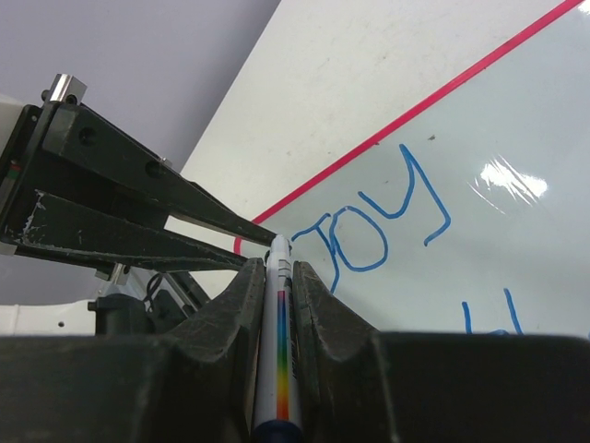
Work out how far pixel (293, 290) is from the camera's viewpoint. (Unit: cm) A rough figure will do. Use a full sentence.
The range from the camera to pixel (293, 290) is 12 cm.
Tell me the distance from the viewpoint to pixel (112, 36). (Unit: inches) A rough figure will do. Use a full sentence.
Pixel (112, 36) lies at roughly 24 in from the camera.
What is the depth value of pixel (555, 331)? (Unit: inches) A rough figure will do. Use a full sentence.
Pixel (555, 331) lies at roughly 10 in from the camera.
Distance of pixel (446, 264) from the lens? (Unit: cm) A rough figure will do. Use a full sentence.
In camera coordinates, pixel (446, 264) has a depth of 29 cm.
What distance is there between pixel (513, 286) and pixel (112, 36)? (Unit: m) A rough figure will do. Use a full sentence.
The Euclidean distance from pixel (513, 286) to pixel (112, 36) measures 0.65 m.
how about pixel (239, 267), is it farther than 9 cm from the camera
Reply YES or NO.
YES.
